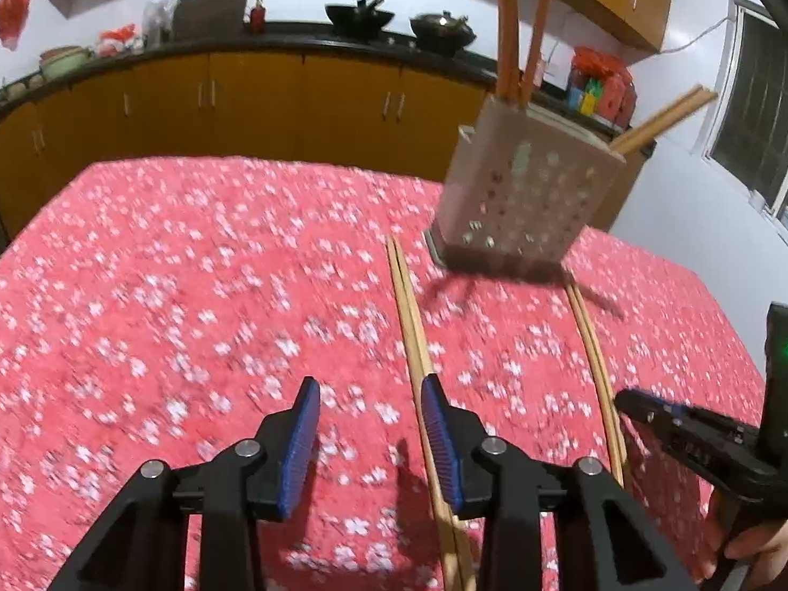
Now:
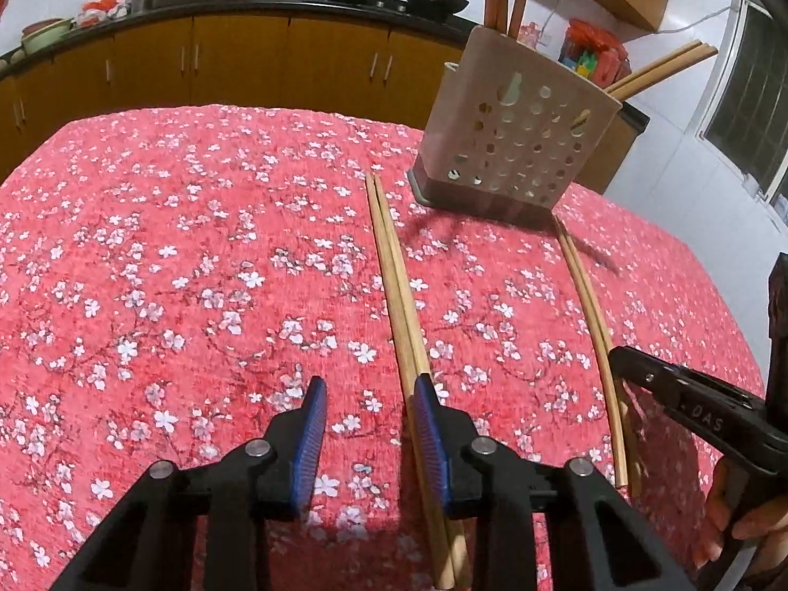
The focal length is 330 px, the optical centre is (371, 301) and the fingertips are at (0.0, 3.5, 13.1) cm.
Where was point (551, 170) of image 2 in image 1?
[559, 228]
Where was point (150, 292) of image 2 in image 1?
[194, 356]
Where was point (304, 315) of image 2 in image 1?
[336, 381]
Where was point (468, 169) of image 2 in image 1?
[481, 232]
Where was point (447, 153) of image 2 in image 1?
[461, 219]
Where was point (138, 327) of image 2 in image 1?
[185, 389]
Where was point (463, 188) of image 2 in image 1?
[477, 251]
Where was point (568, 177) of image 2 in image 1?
[575, 232]
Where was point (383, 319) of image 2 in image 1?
[405, 383]
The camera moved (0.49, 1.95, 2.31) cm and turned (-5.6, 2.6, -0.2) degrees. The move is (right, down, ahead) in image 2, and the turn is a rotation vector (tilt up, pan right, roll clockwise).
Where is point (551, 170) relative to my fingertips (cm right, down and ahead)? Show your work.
In image 1: (559, 228)
Lens distortion: too large to triangulate
Depth by eye ≈ 22.2 cm
Right of the camera ≈ 14.5 cm
Down from the camera ≈ -10.6 cm
From the fingertips = (right, down, depth) - fingertips = (14.5, -10.6, 22.2) - (0.0, 3.5, 13.1) = (14.5, -14.1, 9.1) cm
Would closing now pinch that exact spot? no
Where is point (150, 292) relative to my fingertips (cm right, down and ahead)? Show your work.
In image 1: (194, 356)
Lens distortion: too large to triangulate
Depth by eye ≈ 14.2 cm
Right of the camera ≈ -11.4 cm
Down from the camera ≈ -0.5 cm
From the fingertips = (right, down, depth) - fingertips = (-11.4, -0.5, 14.2) - (0.0, 3.5, 13.1) = (-11.4, -4.0, 1.1) cm
Would closing now pinch that exact spot? no
